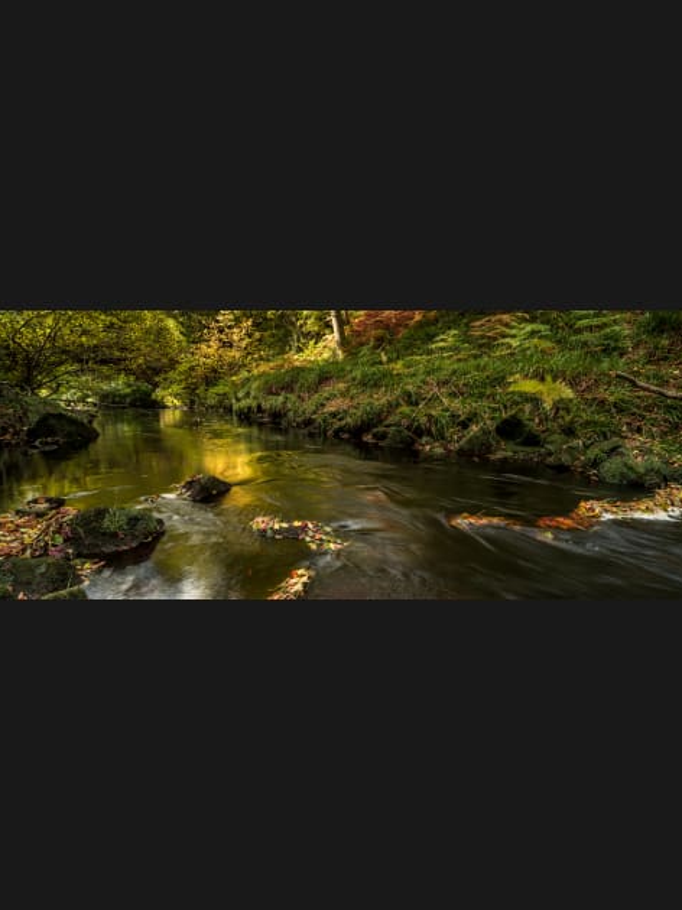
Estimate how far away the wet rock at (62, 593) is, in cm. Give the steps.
Edges: (40, 599), (85, 586)
True size ≈ 29.8 cm
Size in the image = √((85 − 40)² + (599 − 586)²) = 47 px
Focal length ≈ 420 px
Depth = focal length × true size / size in the image = 420 × 29.8 / 47 = 266.3 cm
